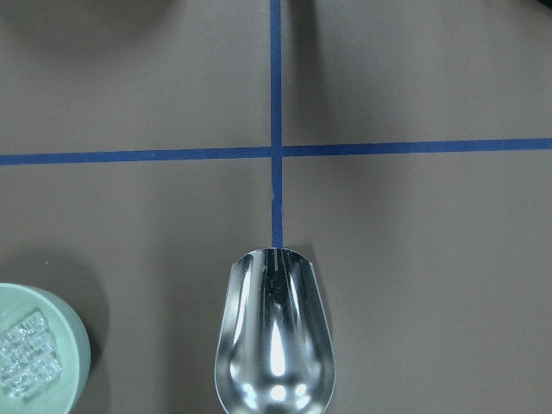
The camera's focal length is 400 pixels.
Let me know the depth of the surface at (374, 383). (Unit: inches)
13.9
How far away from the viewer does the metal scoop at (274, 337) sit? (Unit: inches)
13.2
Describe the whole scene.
A shiny metal scoop-shaped object sits at the bottom centre of a plain grey surface marked with two crossing blue lines. At the lower left, partly cut off by the edge, is a pale green bowl holding clear, shiny pieces. Soft shadows fall across the surface.
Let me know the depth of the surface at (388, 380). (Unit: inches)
13.9
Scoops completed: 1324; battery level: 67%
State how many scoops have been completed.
1324 scoops
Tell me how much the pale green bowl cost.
I can't tell what it cost from a photo.
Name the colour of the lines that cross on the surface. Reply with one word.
Blue
